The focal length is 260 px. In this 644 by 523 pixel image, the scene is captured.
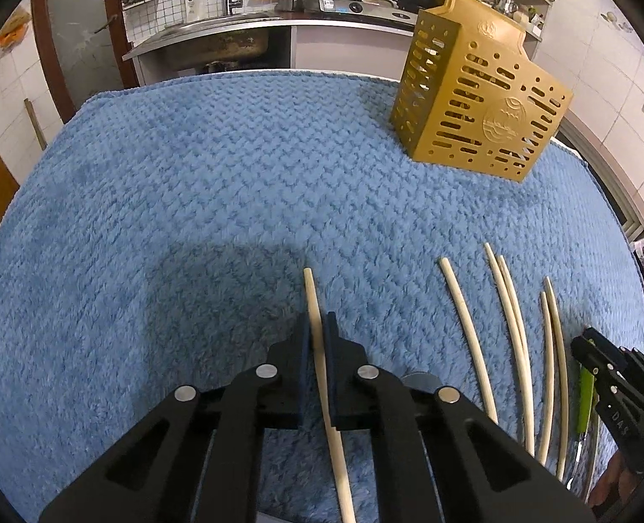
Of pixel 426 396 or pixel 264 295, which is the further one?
pixel 264 295

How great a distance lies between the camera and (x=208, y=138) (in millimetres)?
199

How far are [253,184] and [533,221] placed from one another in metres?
0.257

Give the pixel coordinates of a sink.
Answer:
(223, 39)

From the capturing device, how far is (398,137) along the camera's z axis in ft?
0.735

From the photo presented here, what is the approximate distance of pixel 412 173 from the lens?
198mm

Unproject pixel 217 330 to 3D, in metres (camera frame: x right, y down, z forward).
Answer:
(-0.054, 0.036, 0.123)

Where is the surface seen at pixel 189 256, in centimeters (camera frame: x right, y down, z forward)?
(-7.9, -0.3, 14.2)

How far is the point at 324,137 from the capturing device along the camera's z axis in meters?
0.210

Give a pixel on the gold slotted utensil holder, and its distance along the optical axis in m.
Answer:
[477,103], 0.151 m

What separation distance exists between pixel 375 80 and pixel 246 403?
0.381 metres

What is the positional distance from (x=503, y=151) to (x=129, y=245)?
32.4 cm

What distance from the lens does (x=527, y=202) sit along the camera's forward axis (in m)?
0.206

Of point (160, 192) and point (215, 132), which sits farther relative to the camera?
point (215, 132)

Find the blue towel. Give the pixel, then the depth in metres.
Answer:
(190,179), 0.173 metres

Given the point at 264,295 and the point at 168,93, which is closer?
the point at 264,295

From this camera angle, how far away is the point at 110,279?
12.8cm

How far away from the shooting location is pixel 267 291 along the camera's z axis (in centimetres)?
13.7

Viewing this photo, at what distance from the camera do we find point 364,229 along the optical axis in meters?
0.163

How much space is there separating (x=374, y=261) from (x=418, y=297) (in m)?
0.034
